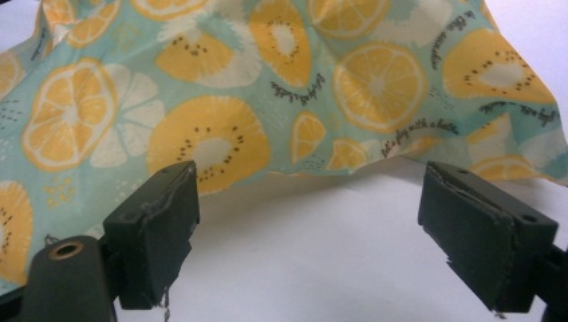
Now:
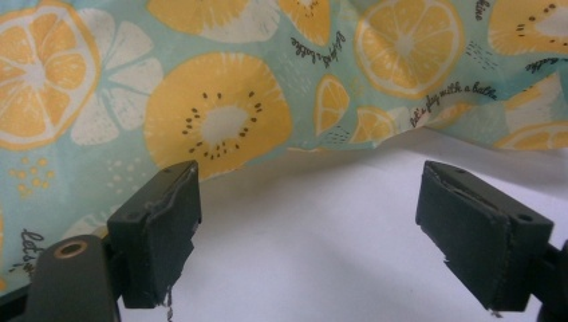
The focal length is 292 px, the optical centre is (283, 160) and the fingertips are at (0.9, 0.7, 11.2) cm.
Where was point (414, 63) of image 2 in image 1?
[385, 102]
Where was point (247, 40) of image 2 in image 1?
[232, 86]
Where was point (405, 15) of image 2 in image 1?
[376, 61]
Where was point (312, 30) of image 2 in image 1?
[291, 74]
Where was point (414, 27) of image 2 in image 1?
[384, 71]
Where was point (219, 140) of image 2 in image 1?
[207, 165]
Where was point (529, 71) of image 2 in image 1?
[483, 111]
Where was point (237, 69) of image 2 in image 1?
[224, 108]
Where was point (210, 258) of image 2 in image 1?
[206, 273]
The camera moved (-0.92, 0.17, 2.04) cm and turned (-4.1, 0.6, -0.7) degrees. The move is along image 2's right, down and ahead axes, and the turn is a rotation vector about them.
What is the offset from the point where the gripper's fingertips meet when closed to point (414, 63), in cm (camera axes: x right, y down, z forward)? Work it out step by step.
In image 1: (385, 102)
Lens distortion: small
With the camera's turn undone = (385, 102) rotated by (4.1, -0.6, 0.7) degrees = (384, 81)
Disparity in x = 384 - 414 = -30 px
Pixels from centre = 384 - 283 = 101 px
Depth = (focal length * move right - pixels from centre * move ahead) / disparity = (292 * (-0.92) - 101 * 2.04) / (-30) = (-268.64 - 206.04) / (-30) = -474.68 / (-30) = 15.8 cm
Right of the camera = (x - centre x) * depth / focal length = (414 - 283) * 15.8 / 292 = 7.1 cm
Down from the camera = (y - centre y) * depth / focal length = (63 - 160) * 15.8 / 292 = -5.2 cm
From the fingertips = (right, down, depth) - fingertips = (7.1, -5.2, 15.8) - (0.9, 0.7, 11.2) = (6.2, -5.9, 4.6) cm
Is that point where the fingertips would close? no
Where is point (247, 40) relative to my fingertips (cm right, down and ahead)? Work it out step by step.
In image 1: (232, 86)
Lens distortion: small
With the camera's turn undone = (232, 86) rotated by (4.1, -0.6, 0.7) degrees = (229, 62)
Disparity in y = 62 - 40 = 22 px
Pixels from centre = 62 - 160 = -98 px
Depth = (focal length * move down - pixels from centre * move ahead) / disparity = (292 * 0.17 - (-98) * 2.04) / 22 = (49.64 - (-199.92)) / 22 = 249.56 / 22 = 11.3 cm
Right of the camera = (x - centre x) * depth / focal length = (247 - 283) * 11.3 / 292 = -1.4 cm
Down from the camera = (y - centre y) * depth / focal length = (40 - 160) * 11.3 / 292 = -4.6 cm
From the fingertips = (right, down, depth) - fingertips = (-1.4, -4.6, 11.3) - (0.9, 0.7, 11.2) = (-2.3, -5.3, 0.1) cm
Is that point where the fingertips would close? no
